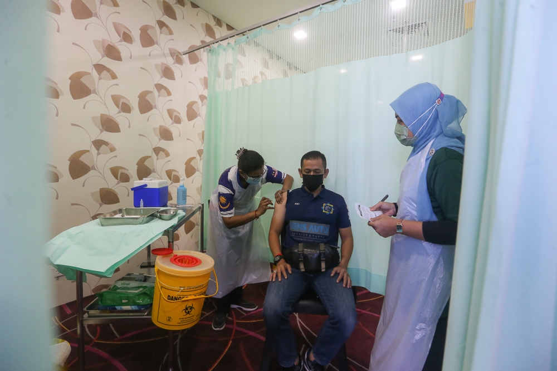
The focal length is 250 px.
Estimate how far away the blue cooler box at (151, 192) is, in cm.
182.4
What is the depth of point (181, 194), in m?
2.051
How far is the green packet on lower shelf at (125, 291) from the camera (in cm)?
124.9
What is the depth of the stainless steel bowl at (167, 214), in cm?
151.4
